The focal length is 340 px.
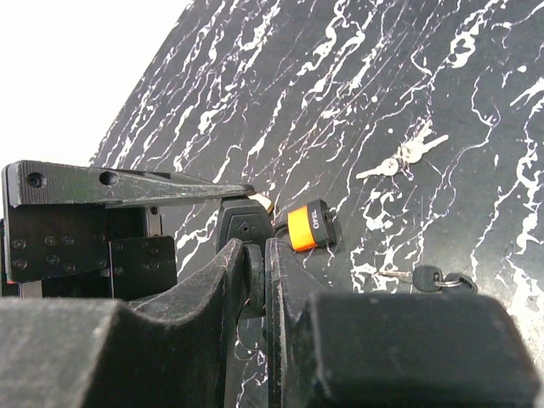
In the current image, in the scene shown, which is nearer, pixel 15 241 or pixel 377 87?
pixel 15 241

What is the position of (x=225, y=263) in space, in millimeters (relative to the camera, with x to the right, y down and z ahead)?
(-15, 18, 108)

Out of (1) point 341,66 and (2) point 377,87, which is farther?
(1) point 341,66

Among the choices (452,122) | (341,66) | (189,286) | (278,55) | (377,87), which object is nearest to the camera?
(189,286)

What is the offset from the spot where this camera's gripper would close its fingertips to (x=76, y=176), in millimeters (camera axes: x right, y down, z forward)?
(-96, -33, 26)

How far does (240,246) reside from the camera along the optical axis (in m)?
0.127

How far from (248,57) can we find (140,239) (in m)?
0.395

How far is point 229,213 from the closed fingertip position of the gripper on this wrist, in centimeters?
3.0

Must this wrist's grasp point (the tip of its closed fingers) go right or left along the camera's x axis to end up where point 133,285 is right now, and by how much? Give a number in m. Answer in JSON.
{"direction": "left", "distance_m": 0.081}

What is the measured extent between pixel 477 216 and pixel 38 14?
69.8 cm

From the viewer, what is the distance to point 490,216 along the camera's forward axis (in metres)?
0.279

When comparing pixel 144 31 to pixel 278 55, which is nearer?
pixel 278 55

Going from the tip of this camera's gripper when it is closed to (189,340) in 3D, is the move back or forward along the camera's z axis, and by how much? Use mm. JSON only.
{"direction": "back", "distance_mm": 100}

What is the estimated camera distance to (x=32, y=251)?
170mm

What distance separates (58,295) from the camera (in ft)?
0.611

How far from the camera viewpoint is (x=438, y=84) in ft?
1.131

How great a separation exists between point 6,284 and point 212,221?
273 millimetres

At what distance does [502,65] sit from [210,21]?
0.496 m

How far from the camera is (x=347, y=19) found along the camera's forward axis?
17.42 inches

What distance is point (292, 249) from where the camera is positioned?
0.356m

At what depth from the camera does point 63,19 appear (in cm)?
56.9

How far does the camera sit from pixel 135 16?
64.5cm

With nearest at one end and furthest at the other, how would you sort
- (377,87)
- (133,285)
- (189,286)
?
(189,286), (133,285), (377,87)

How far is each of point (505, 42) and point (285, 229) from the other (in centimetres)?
28.8

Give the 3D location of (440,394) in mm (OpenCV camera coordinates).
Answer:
(15, 17, 29)

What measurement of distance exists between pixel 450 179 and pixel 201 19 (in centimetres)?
56.0

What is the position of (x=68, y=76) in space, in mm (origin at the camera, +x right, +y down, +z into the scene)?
(-374, -238, 606)
